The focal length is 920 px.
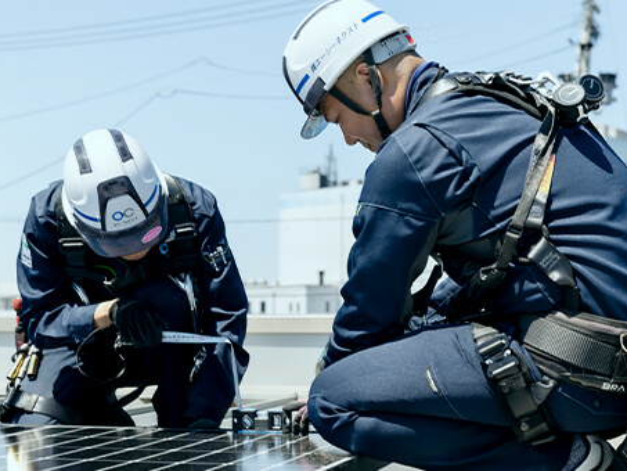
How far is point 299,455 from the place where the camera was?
2720 mm

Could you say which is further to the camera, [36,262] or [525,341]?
[36,262]

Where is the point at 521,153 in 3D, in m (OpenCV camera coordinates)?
(0.55, -0.22, 2.43)

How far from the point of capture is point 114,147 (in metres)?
3.84

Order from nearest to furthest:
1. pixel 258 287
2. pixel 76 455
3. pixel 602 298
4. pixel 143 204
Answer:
pixel 602 298
pixel 76 455
pixel 143 204
pixel 258 287

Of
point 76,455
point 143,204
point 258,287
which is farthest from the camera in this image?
point 258,287

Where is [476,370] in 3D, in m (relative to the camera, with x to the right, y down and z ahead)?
(0.43, 0.35, 2.41)

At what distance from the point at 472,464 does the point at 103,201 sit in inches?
73.2

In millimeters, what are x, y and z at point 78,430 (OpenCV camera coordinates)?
(-848, 702, 3361)

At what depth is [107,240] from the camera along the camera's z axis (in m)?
3.69

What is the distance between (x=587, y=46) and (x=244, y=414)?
22.1 m

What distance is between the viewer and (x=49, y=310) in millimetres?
3970

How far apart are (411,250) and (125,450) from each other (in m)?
1.10

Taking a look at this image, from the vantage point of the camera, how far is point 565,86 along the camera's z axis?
2487 mm

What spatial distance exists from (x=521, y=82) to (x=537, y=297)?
2.15ft

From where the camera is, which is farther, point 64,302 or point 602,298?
point 64,302

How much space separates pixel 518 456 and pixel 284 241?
43.5m

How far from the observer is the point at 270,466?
2536 mm

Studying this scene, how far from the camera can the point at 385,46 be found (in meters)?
2.88

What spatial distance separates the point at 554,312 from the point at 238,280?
1955 millimetres

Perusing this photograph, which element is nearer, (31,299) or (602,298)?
(602,298)

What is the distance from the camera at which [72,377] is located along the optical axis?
4.00m

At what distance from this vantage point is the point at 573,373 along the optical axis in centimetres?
231
